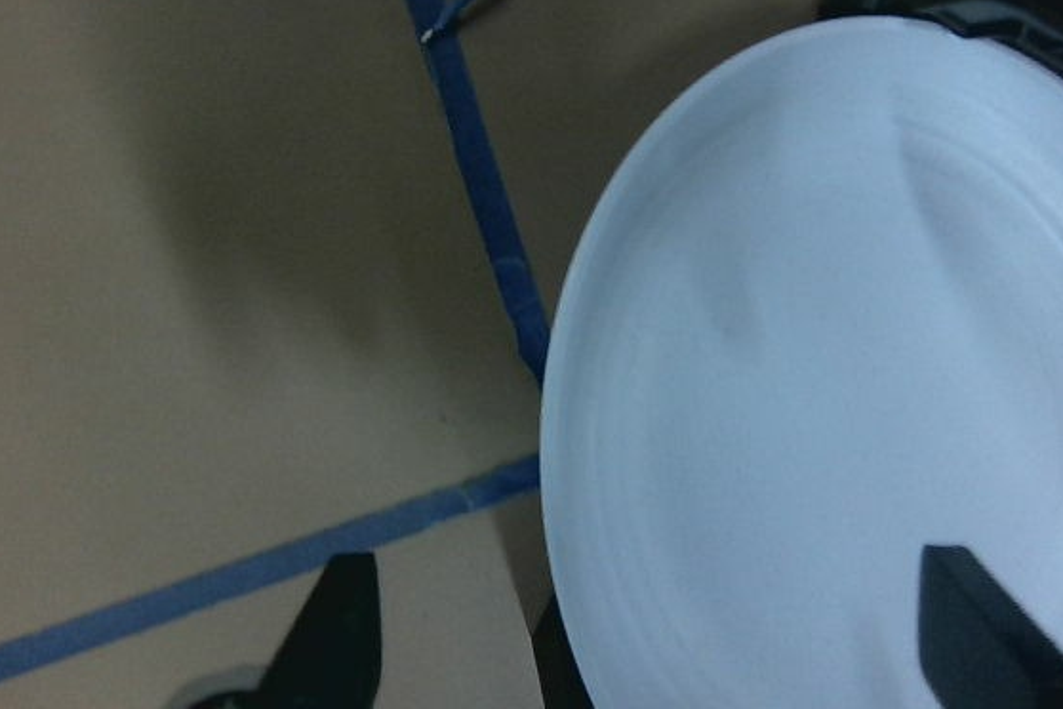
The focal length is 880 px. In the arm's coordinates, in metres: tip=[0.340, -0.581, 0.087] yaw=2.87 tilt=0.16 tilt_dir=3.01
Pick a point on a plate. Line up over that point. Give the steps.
Plate: pixel (865, 323)
Spot straight below the gripper: (588, 470)
Error right in the picture ≈ 0.079 m
Error up in the picture ≈ 0.030 m
Picture right, in the arm's axes = (cos(yaw), sin(yaw)) = (cos(2.87), sin(2.87)) = (-0.963, 0.268)
Picture up, in the arm's axes = (-sin(yaw), cos(yaw)) = (-0.268, -0.963)
Move = error right · picture right + error up · picture up = 0.079 · (-0.963, 0.268) + 0.030 · (-0.268, -0.963) = (-0.084, -0.008) m
Goal = tip + move = (0.340, -0.581) + (-0.084, -0.008) = (0.256, -0.589) m
Length of the move = √((-0.084)² + (-0.008)²) = 0.084 m
Lined up to begin with (within 0.02 m)? 0.084 ≥ 0.02, so no
